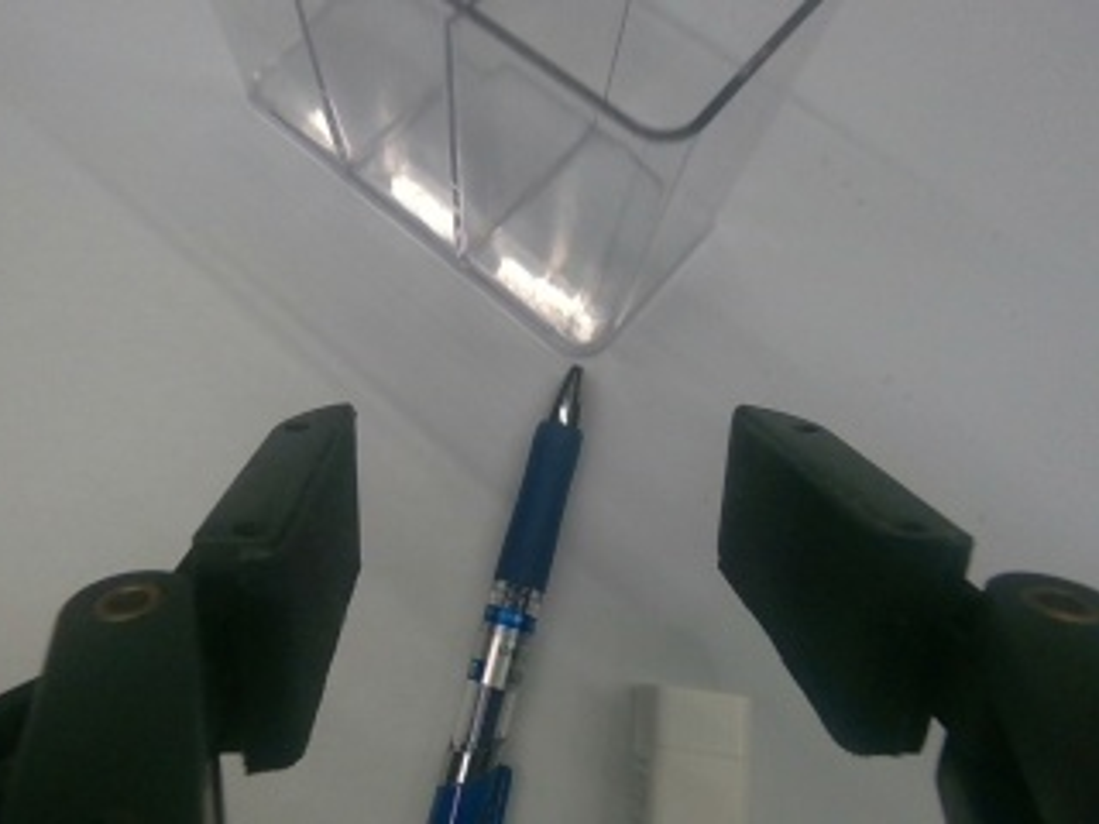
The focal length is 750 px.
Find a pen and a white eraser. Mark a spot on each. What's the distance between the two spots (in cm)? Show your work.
Pen: pixel (472, 791), depth ≈ 15.1 cm
White eraser: pixel (688, 722), depth ≈ 14.4 cm
Offset in the image plane ≈ 4.5 cm
Depth offset = 15.1 - 14.4 = 0.7 cm
Total distance = sqrt(offset in the image plane^2 + depth offset^2) = sqrt(4.5^2 + 0.7^2) = 4.6 cm
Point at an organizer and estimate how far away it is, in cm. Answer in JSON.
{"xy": [537, 125], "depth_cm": 12.3}
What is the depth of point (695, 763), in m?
0.141
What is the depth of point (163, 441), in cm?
18.3
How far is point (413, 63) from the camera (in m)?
0.136
